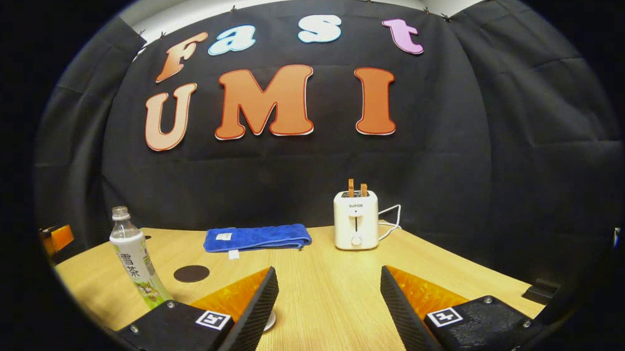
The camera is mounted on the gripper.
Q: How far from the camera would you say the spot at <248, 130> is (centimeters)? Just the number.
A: 68.7
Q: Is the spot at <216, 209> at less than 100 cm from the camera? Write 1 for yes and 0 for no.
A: 1
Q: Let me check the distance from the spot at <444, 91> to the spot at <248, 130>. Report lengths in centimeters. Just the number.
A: 83.9
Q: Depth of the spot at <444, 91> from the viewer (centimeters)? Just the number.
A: 66.7
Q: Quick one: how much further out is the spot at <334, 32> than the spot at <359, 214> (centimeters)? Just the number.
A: 17.4
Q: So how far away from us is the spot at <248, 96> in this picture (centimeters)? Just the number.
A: 67.1
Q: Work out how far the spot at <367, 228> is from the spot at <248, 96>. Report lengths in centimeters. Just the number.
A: 64.9
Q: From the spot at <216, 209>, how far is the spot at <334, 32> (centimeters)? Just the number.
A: 98.9
